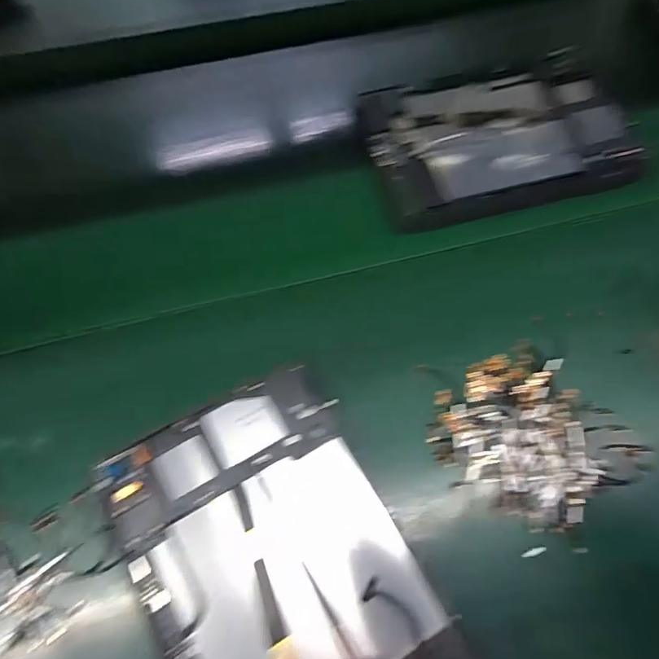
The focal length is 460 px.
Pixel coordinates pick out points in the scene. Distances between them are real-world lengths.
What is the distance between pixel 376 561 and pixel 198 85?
109.0 cm

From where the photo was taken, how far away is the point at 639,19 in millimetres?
508

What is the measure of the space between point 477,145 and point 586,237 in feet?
0.798

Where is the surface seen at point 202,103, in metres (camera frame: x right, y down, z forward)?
(-0.279, -0.501, 1.101)

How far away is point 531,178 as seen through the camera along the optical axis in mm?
413

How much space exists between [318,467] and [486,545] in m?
0.131

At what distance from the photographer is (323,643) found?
25.8cm

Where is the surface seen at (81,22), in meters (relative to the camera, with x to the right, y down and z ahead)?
(-0.419, -0.521, 0.868)

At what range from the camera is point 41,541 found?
1.030 ft

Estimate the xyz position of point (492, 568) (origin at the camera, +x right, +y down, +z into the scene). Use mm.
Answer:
(113, 166, 302)

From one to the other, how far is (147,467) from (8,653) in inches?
5.40

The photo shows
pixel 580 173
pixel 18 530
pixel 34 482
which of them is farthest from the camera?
pixel 580 173

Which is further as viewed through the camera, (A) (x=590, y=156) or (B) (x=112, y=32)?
(B) (x=112, y=32)

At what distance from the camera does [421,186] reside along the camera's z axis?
0.406 metres

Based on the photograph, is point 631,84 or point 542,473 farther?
point 631,84

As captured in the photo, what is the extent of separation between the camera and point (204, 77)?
3.530ft

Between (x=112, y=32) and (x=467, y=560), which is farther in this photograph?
(x=112, y=32)

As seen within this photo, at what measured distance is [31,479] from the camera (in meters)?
0.369

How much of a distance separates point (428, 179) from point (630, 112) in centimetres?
31.7

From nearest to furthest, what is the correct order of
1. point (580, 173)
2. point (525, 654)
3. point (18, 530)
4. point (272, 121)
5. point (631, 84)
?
point (525, 654) < point (18, 530) < point (580, 173) < point (631, 84) < point (272, 121)

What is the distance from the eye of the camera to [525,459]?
0.317 metres

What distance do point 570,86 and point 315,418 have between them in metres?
0.425

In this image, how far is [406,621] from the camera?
26.1cm
